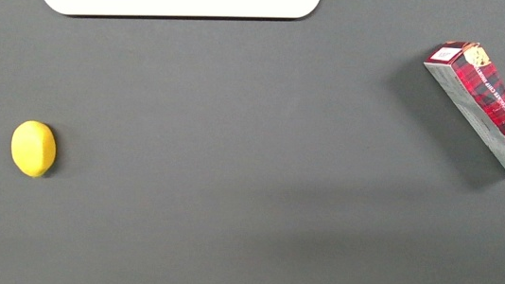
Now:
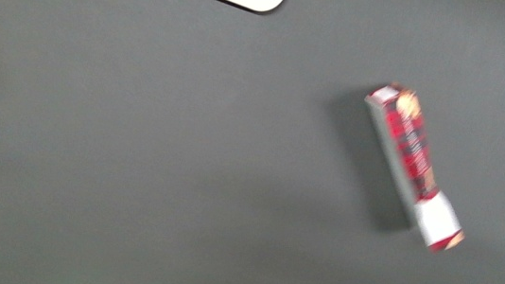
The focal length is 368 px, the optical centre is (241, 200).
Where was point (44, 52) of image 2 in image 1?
[118, 116]
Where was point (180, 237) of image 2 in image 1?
[277, 249]
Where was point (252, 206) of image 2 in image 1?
[338, 202]
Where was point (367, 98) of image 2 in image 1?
[427, 63]
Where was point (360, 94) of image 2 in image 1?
[419, 61]
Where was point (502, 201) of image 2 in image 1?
out of view
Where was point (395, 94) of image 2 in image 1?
[458, 51]
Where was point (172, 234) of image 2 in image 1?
[269, 249]
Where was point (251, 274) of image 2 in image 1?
[354, 268]
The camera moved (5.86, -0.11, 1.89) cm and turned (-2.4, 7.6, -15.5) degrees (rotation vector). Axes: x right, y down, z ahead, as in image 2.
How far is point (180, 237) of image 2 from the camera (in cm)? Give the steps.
In image 1: (277, 249)
Lens distortion: small
Without the rotation = (277, 249) rotated by (2.4, -7.6, 15.5) degrees = (216, 235)
Shift in x = 216 − 180 = 36 px
Pixels from centre = 216 − 241 = -25 px
Depth = (focal length × move right − pixels from centre × move ahead) / shift = (368 × 5.86 − (-25) × 1.89) / 36 = (2156.48 − (-47.25)) / 36 = 2203.73 / 36 = 61.2 cm
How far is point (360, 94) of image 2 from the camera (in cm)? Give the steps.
In image 1: (419, 61)
Lens distortion: small
Without the rotation = (419, 61) rotated by (2.4, -7.6, 15.5) degrees = (395, 96)
Shift in x = 395 − 360 = 35 px
Pixels from centre = 395 − 241 = 154 px
Depth = (focal length × move right − pixels from centre × move ahead) / shift = (368 × 5.86 − 154 × 1.89) / 35 = (2156.48 − 291.06) / 35 = 1865.42 / 35 = 53.3 cm
